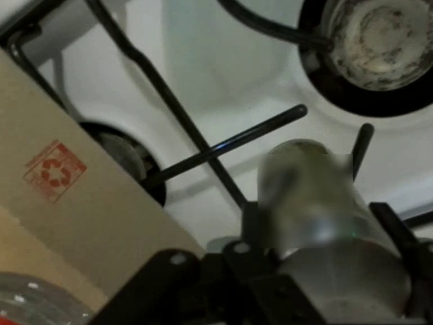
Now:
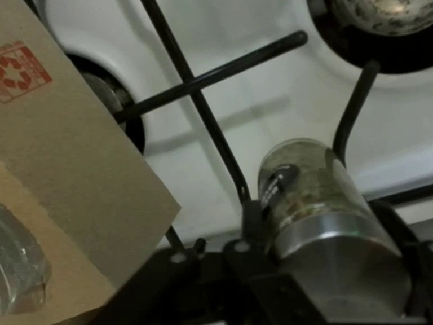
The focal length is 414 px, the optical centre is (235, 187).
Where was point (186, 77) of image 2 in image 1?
[202, 145]
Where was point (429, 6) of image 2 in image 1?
[412, 64]
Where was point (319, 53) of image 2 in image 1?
[317, 106]
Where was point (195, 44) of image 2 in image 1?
[204, 105]
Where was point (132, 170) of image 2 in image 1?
[163, 231]
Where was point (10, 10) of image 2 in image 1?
[44, 113]
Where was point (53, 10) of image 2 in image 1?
[73, 87]
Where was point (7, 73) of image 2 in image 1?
[51, 174]
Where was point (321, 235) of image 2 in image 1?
moved
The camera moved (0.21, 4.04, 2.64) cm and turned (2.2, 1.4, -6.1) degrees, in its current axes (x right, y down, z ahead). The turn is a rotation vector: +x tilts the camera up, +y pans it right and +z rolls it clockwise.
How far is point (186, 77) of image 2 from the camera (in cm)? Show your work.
Same point in image 1: (202, 145)
Lens distortion: small
With the camera's turn undone = (202, 145) rotated by (-2.2, -1.4, 6.1) degrees = (196, 157)
Parallax in y = 157 - 77 = 80 px
Pixels from centre = 157 - 187 = -30 px
Depth = (focal length * move down - pixels from centre * move ahead) / parallax = (414 * 4.04 - (-30) * 2.64) / 80 = (1672.56 - (-79.2)) / 80 = 1751.76 / 80 = 21.9 cm
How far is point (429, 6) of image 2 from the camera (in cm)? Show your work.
Same point in image 1: (412, 64)
Lens distortion: small
With the camera's turn undone = (412, 64) rotated by (-2.2, -1.4, 6.1) degrees = (409, 101)
Parallax in y = 101 - 6 = 95 px
Pixels from centre = 101 - 187 = -86 px
Depth = (focal length * move down - pixels from centre * move ahead) / parallax = (414 * 4.04 - (-86) * 2.64) / 95 = (1672.56 - (-227.04)) / 95 = 1899.6 / 95 = 20.0 cm
